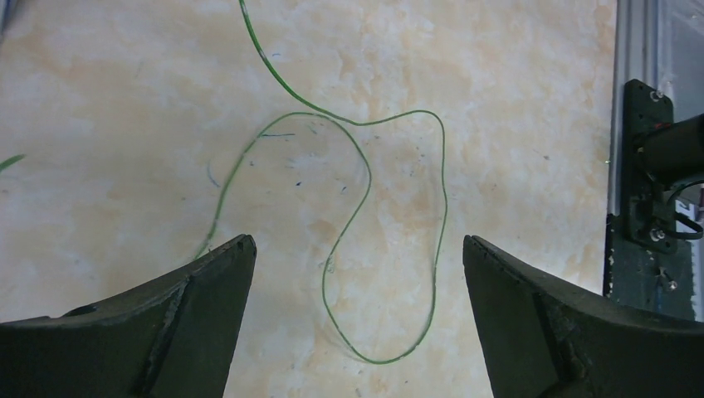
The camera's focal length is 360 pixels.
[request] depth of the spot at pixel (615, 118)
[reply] Close to 0.405m.
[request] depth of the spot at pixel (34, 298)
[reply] Close to 0.193m.
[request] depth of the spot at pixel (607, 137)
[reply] Close to 0.393m.
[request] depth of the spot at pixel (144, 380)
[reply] Close to 0.075m.
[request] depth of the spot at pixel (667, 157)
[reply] Close to 0.359m.
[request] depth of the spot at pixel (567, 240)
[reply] Close to 0.338m.
